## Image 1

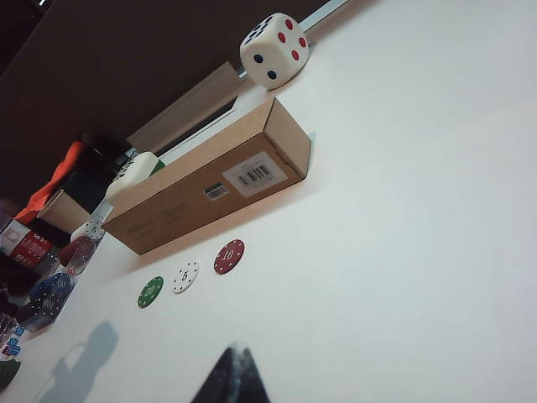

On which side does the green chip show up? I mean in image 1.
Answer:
Left.
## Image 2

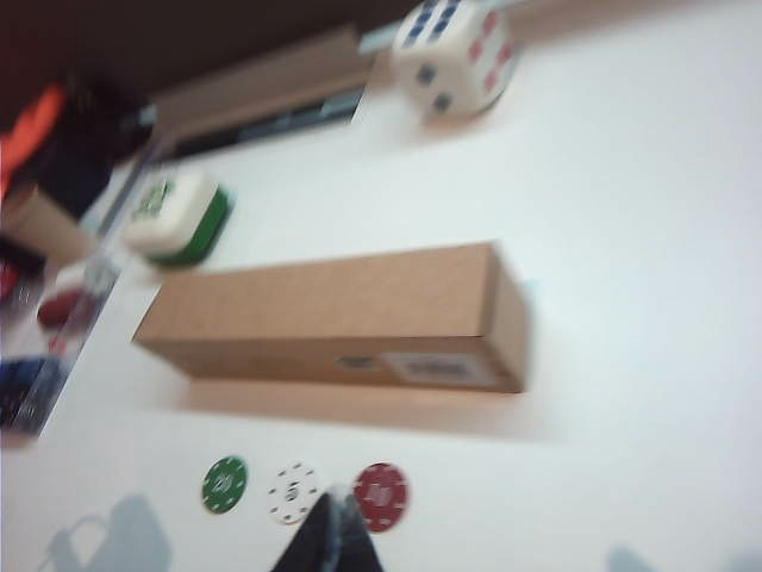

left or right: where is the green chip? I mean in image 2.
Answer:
Left.
